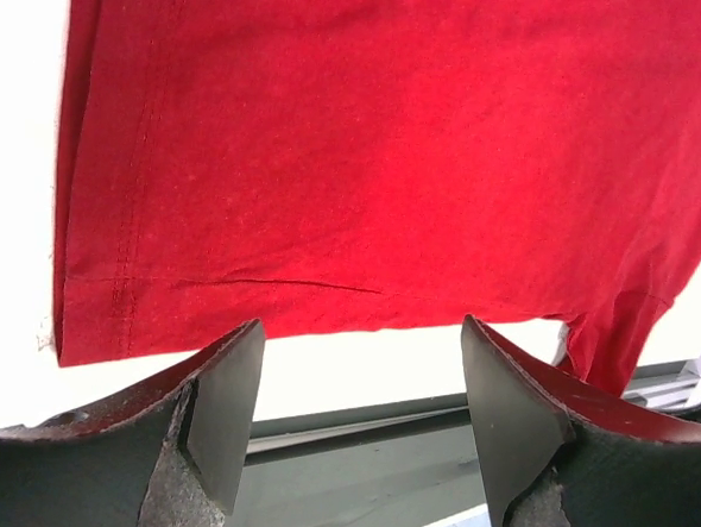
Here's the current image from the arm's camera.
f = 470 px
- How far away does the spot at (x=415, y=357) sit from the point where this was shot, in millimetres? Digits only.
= 318
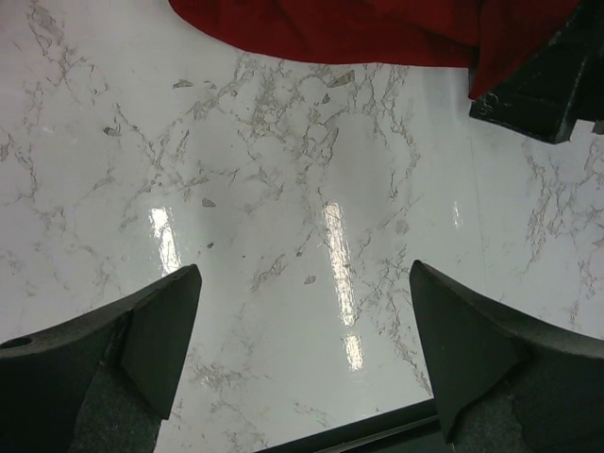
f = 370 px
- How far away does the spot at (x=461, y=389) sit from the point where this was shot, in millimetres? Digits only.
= 101
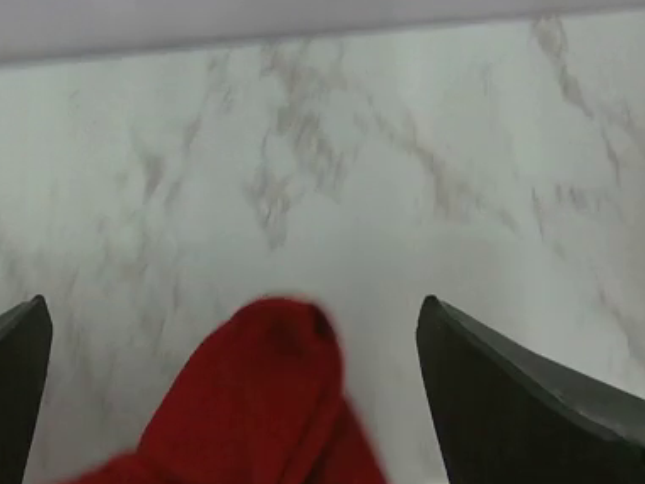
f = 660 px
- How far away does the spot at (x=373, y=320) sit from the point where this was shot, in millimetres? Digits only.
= 402
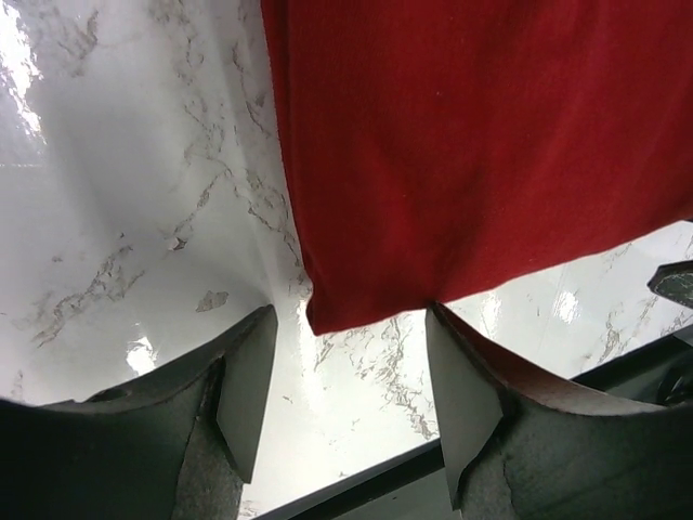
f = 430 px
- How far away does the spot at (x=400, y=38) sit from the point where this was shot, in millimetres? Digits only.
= 98
